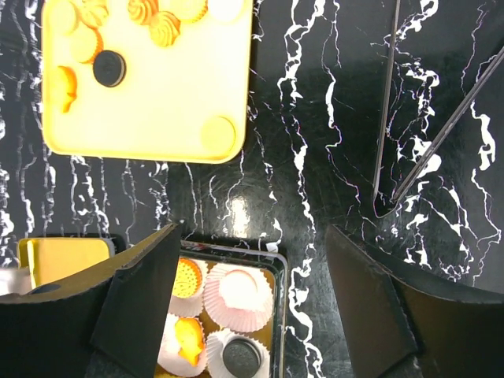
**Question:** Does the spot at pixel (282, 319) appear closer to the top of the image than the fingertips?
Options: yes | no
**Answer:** no

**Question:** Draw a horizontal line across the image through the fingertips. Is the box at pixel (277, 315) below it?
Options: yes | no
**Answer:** yes

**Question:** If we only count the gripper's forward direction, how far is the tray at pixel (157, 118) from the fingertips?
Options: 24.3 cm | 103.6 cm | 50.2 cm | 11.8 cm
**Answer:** 24.3 cm

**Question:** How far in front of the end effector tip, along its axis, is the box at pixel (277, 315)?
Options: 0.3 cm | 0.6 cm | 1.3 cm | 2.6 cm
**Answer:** 2.6 cm

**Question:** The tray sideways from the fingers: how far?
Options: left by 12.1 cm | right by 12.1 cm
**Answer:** left by 12.1 cm

